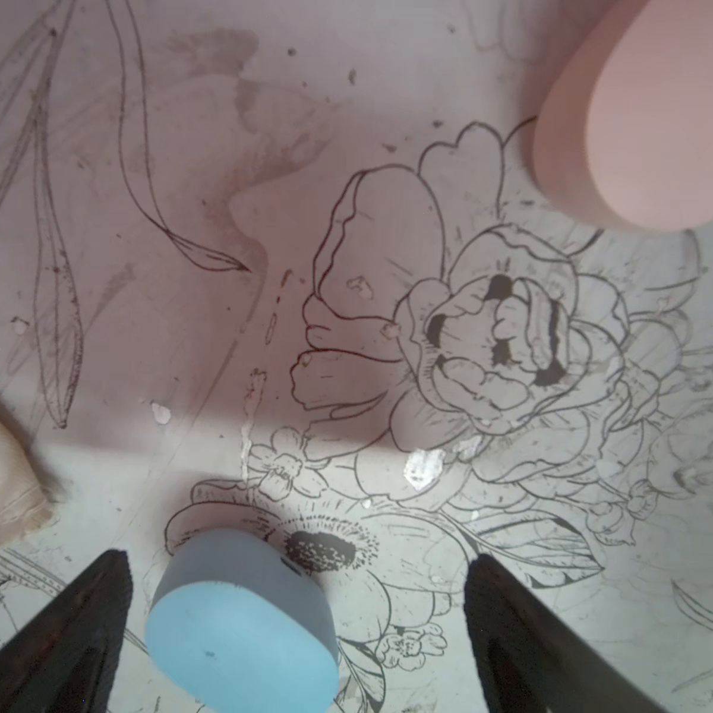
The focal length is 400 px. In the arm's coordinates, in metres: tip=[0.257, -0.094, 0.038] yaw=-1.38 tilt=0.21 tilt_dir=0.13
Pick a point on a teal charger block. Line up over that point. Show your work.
Teal charger block: at (241, 640)
Where the gripper would land: (299, 495)
Error right in the image ≈ -0.016 m
Error up in the image ≈ -0.026 m
Image right, in the arm's axes = (cos(yaw), sin(yaw)) = (cos(-1.38), sin(-1.38)) = (0.190, -0.982)
Image up, in the arm's axes = (-sin(yaw), cos(yaw)) = (0.982, 0.190)
Move = error right · image right + error up · image up = -0.016 · (0.190, -0.982) + (-0.026) · (0.982, 0.190) = (-0.029, 0.011) m
Goal = tip + move = (0.257, -0.094) + (-0.029, 0.011) = (0.228, -0.083) m
Length of the move = √((-0.029)² + 0.011²) = 0.031 m
Already lined up (within 0.02 m)? 0.031 ≥ 0.02, so no
